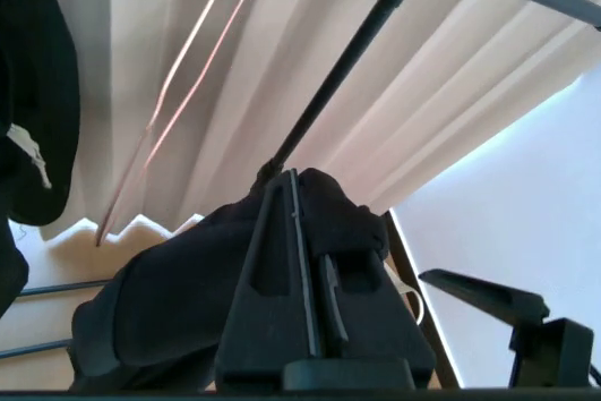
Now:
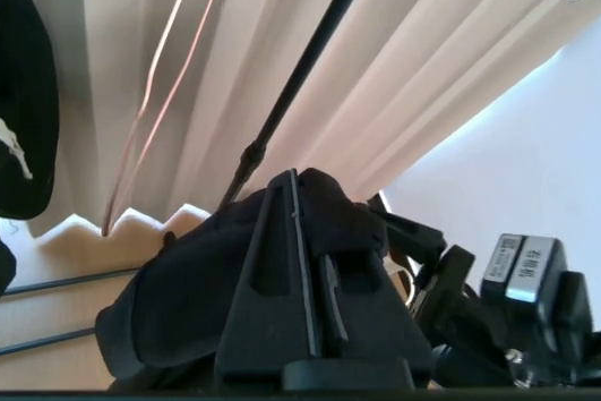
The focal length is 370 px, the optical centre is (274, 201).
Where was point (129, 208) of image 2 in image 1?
[139, 215]
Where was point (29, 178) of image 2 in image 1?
[49, 187]
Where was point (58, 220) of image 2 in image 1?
[68, 223]
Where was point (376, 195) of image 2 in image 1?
[386, 212]
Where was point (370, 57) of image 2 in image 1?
[389, 77]
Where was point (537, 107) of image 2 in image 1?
[554, 132]
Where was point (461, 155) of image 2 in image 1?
[474, 177]
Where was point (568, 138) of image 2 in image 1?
[586, 166]
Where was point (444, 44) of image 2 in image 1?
[463, 67]
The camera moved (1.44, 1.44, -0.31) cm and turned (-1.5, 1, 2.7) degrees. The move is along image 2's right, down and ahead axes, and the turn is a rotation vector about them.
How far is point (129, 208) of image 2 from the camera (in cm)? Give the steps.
Match in image 1: (139, 215)
Lens distortion: small
Corrected for the turn = (139, 215) rotated by (1.5, -1, -2.7) degrees = (132, 212)
Shift in y = 212 - 208 = 4 px, too small to triangulate
Estimated depth: about 125.6 cm
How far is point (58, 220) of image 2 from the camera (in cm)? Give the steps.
Match in image 1: (68, 223)
Lens distortion: small
Corrected for the turn = (68, 223) rotated by (1.5, -1, -2.7) degrees = (61, 223)
Shift in x = 61 - 58 = 3 px, too small to triangulate
Estimated depth: about 112.9 cm
